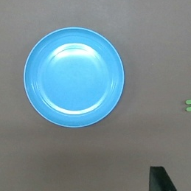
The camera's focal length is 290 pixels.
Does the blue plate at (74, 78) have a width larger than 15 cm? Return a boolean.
True
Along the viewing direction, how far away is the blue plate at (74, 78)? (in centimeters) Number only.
58.1
